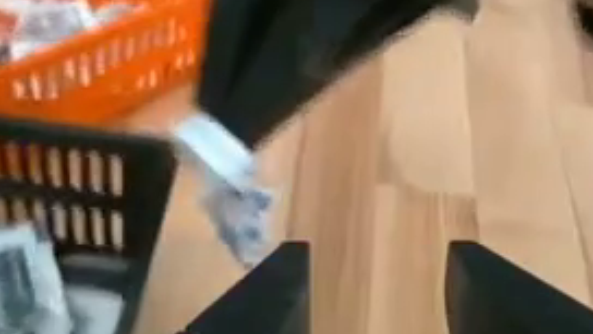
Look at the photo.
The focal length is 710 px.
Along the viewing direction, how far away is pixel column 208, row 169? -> roughly 17.8 centimeters
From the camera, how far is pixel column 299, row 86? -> roughly 17.3 centimeters
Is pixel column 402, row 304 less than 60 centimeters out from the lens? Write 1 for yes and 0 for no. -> 1
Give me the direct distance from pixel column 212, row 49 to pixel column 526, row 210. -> roughly 19.0 centimeters
